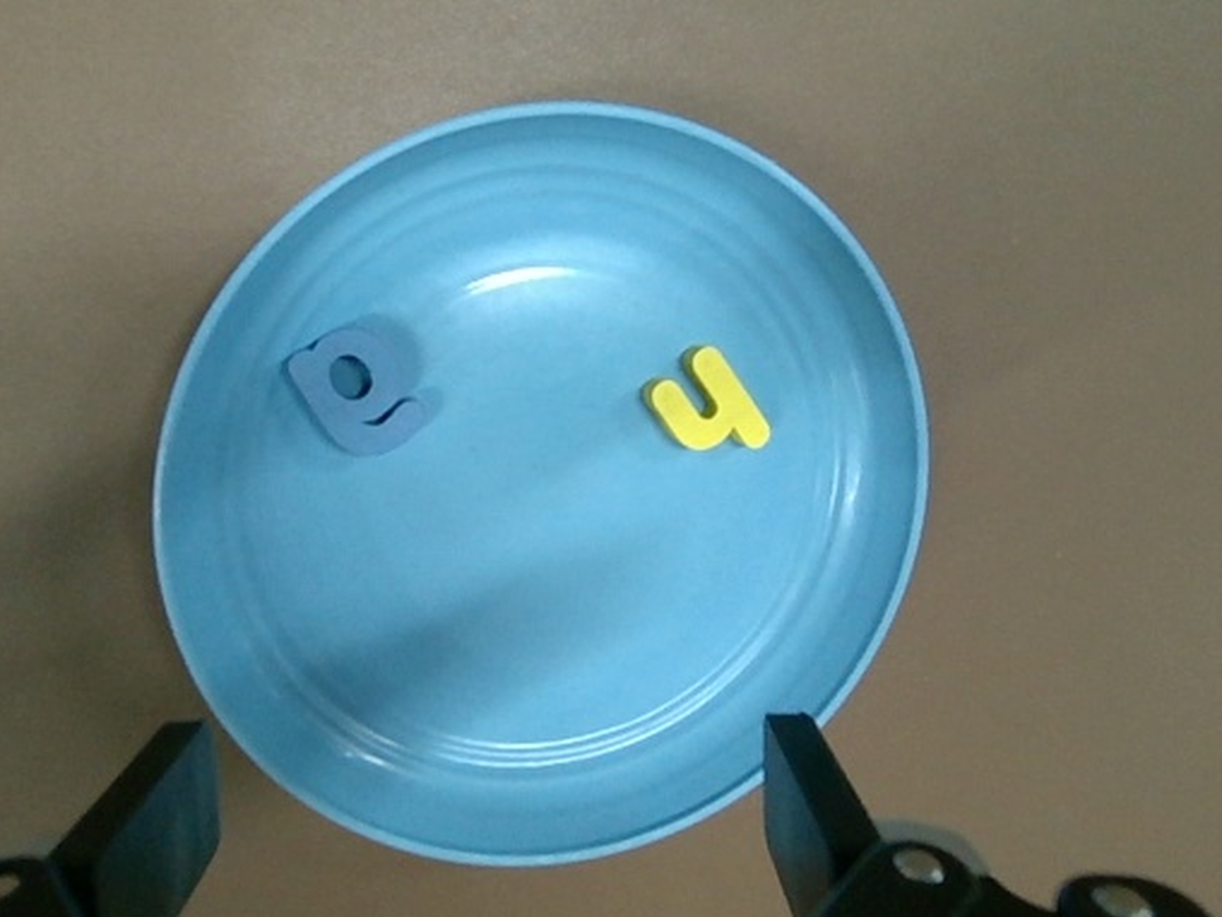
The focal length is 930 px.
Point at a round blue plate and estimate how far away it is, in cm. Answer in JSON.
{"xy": [503, 776], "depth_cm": 25.4}
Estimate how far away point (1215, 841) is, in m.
0.334
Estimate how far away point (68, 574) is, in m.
0.232
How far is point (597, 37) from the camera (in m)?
0.237
